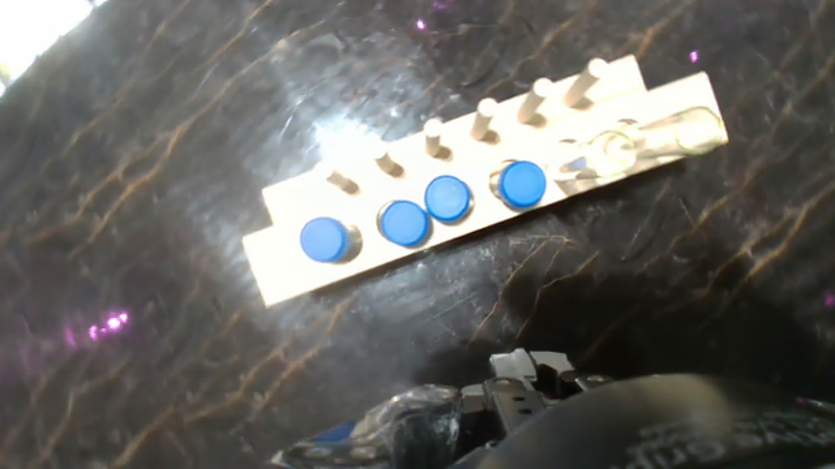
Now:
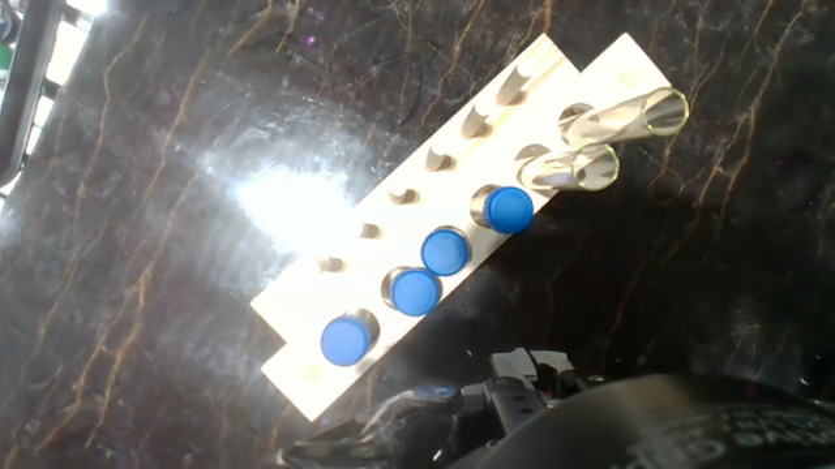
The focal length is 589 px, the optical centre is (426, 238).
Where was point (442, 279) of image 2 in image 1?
[435, 221]
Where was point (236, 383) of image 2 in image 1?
[221, 257]
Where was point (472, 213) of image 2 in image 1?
[491, 177]
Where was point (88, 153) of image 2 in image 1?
out of view
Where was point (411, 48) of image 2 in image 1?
[505, 22]
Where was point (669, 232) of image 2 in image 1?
[675, 291]
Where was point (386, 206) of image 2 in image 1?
[418, 152]
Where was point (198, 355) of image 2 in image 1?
[199, 217]
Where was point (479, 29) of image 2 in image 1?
[575, 30]
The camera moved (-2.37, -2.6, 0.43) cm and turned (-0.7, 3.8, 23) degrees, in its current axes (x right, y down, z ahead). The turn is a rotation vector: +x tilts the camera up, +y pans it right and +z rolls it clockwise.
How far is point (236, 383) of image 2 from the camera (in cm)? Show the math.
In image 1: (221, 257)
Lens distortion: small
Corrected for the turn = (221, 257) rotated by (0.7, -3.8, -23) degrees = (201, 339)
Parallax in y = 339 − 383 = -44 px
Pixels from centre = 339 − 238 = 101 px
Depth = (focal length × move down − pixels from centre × move ahead) / parallax = (589 × (-2.6) − 101 × 0.43) / (-44) = (-1531.4 − 43.43) / (-44) = -1574.83 / (-44) = 35.8 cm
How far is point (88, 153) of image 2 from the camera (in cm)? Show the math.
In image 1: out of view, so can't triangulate
Depth by eye ≈ 34.7 cm
